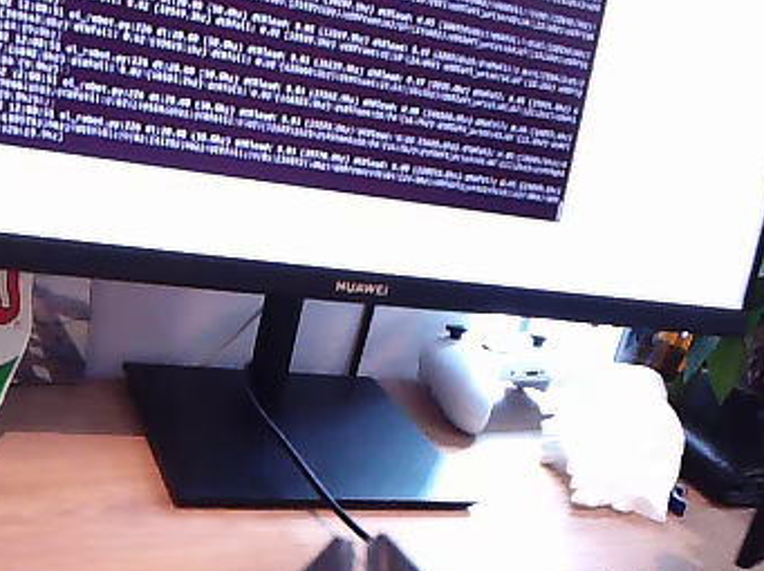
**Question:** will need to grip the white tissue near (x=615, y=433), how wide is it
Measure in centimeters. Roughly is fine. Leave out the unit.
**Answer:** 9

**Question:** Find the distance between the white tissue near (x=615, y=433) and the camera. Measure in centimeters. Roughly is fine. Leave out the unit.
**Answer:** 67

